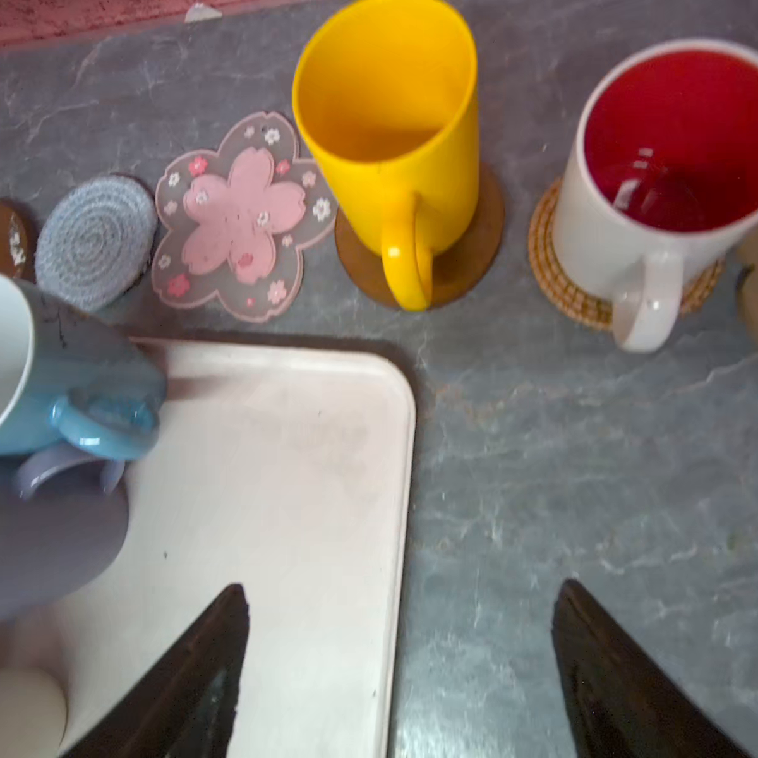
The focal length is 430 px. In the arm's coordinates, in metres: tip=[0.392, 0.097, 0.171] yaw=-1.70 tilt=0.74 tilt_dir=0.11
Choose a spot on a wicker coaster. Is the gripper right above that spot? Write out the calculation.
Wicker coaster: pixel (544, 262)
Where the gripper would land: (456, 537)
Offset right in the image ≈ 0.059 m
Offset up in the image ≈ 0.150 m
Image right, in the arm's axes = (cos(yaw), sin(yaw)) = (cos(-1.70), sin(-1.70)) = (-0.129, -0.992)
Image up, in the arm's axes = (-sin(yaw), cos(yaw)) = (0.992, -0.129)
Move = offset right · image right + offset up · image up = 0.059 · (-0.129, -0.992) + 0.150 · (0.992, -0.129) = (0.141, -0.078) m
Target = tip + move = (0.392, 0.097) + (0.141, -0.078) = (0.533, 0.019) m
Distance to move = √(0.141² + (-0.078)²) = 0.161 m
Lined up (within 0.02 m)? 0.161 ≥ 0.02, so no
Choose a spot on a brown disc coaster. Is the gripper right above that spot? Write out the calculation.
Brown disc coaster: pixel (485, 224)
Where the gripper would land: (456, 537)
Offset right in the image ≈ 0.025 m
Offset up in the image ≈ 0.174 m
Image right, in the arm's axes = (cos(yaw), sin(yaw)) = (cos(-1.70), sin(-1.70)) = (-0.129, -0.992)
Image up, in the arm's axes = (-sin(yaw), cos(yaw)) = (0.992, -0.129)
Move = offset right · image right + offset up · image up = 0.025 · (-0.129, -0.992) + 0.174 · (0.992, -0.129) = (0.169, -0.047) m
Target = tip + move = (0.392, 0.097) + (0.169, -0.047) = (0.561, 0.050) m
Distance to move = √(0.169² + (-0.047)²) = 0.175 m
Lined up (within 0.02 m)? 0.175 ≥ 0.02, so no
